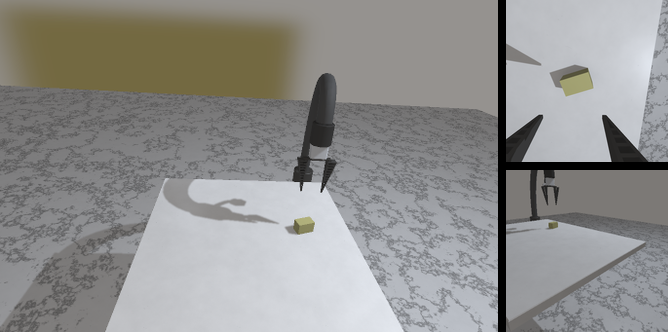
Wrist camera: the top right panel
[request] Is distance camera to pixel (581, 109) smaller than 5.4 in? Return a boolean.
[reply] False
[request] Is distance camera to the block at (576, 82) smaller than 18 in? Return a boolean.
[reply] True
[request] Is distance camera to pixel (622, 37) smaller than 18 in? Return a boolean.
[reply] True
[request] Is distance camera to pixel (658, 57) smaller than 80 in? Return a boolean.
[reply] True
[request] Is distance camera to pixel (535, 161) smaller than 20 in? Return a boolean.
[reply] True
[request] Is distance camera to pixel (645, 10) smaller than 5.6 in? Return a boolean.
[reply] False
